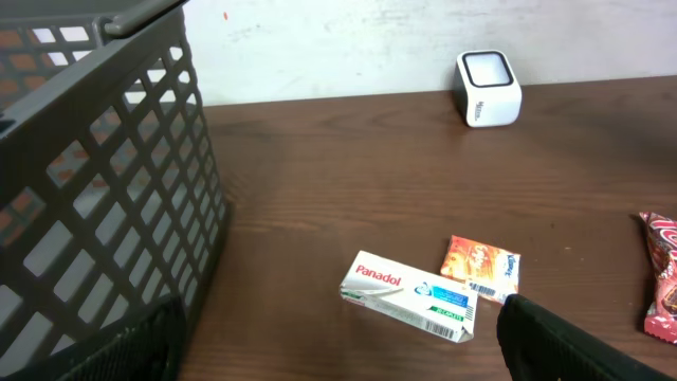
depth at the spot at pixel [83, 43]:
33 cm
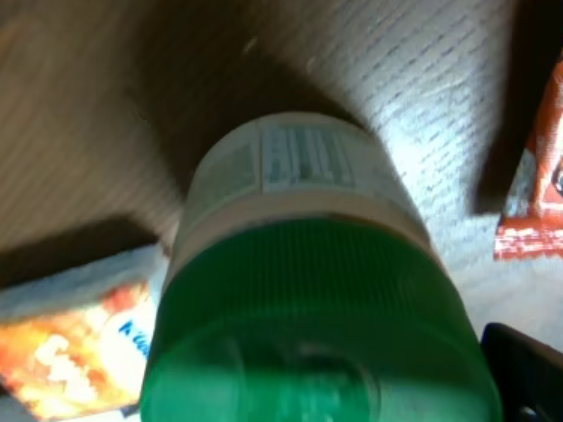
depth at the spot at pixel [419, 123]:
15 cm
